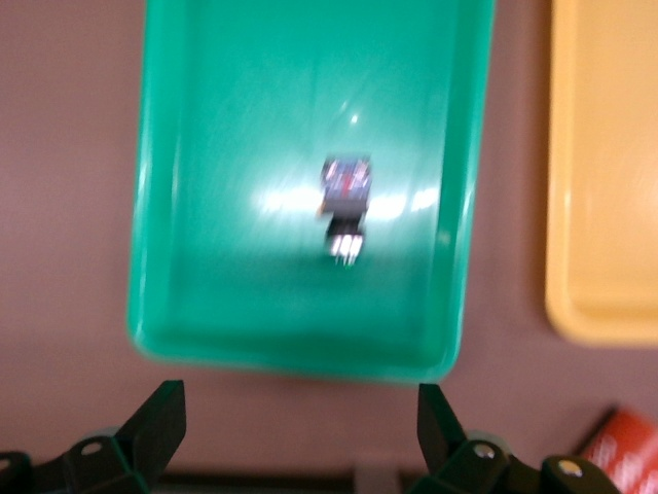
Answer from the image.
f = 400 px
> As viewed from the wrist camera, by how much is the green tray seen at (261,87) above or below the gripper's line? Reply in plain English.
Estimate: 16.8 cm up.
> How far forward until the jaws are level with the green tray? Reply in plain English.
Roughly 16.9 cm.
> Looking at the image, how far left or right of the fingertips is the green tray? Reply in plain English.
4.3 cm to the left, more or less.
